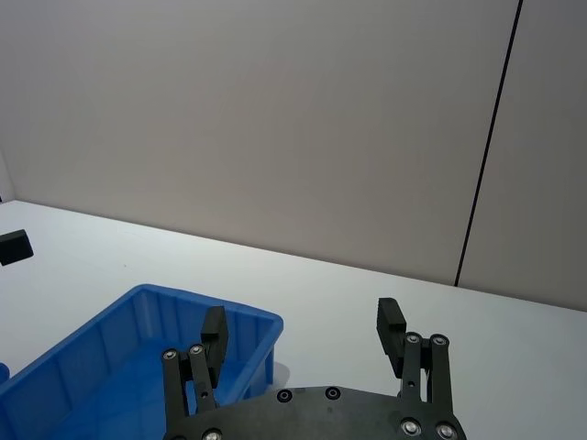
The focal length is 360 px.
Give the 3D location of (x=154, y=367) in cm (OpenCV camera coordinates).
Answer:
(-14.6, 15.6, 38.2)

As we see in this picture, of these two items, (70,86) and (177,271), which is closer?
(177,271)

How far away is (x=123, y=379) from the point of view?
1.192ft

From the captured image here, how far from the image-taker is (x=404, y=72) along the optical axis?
453 millimetres

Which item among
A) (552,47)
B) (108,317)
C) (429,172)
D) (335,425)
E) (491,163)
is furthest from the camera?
(429,172)

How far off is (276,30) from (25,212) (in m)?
0.66

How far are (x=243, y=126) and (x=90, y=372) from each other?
387 millimetres

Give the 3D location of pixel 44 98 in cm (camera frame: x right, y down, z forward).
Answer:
(-47.5, -23.5, 68.8)

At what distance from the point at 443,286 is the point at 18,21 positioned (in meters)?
0.84

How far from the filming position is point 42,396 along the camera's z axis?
297 mm

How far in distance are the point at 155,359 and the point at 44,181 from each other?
2.019 feet

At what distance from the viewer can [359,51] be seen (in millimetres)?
463

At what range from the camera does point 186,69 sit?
56.2 cm

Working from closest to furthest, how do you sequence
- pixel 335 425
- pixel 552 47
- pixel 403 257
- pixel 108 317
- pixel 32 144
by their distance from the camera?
pixel 335 425 < pixel 108 317 < pixel 552 47 < pixel 403 257 < pixel 32 144

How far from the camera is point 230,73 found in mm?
539

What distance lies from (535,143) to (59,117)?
798mm

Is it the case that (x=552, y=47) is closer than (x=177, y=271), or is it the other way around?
(x=552, y=47)

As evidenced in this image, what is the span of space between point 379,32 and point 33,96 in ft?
2.17

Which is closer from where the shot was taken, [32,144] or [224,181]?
[224,181]

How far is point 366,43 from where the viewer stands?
1.495 feet

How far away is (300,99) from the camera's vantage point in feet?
1.69

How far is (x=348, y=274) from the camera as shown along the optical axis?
556 mm

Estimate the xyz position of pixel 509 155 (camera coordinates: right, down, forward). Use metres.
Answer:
(0.272, -0.082, 0.447)
